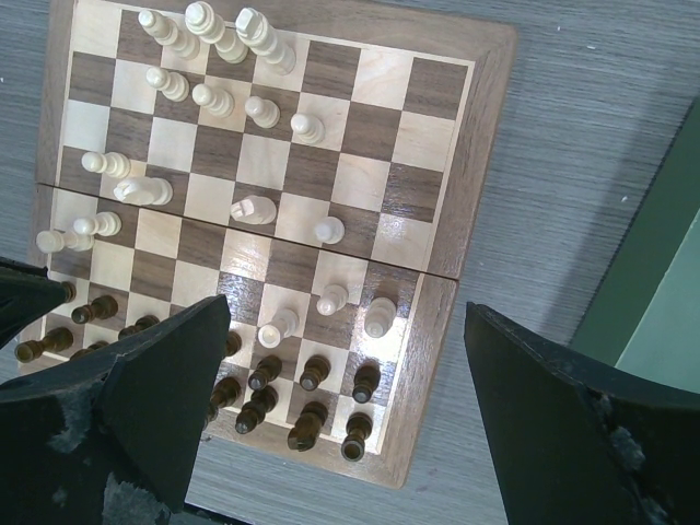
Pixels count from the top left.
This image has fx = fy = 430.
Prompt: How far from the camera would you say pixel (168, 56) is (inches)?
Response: 10.2

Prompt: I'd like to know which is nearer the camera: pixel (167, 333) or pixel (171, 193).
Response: pixel (167, 333)

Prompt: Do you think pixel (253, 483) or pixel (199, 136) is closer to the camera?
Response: pixel (199, 136)

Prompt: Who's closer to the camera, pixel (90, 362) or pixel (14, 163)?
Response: pixel (90, 362)

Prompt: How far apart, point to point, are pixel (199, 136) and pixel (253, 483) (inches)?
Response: 9.8

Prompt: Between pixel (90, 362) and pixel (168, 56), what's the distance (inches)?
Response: 9.2

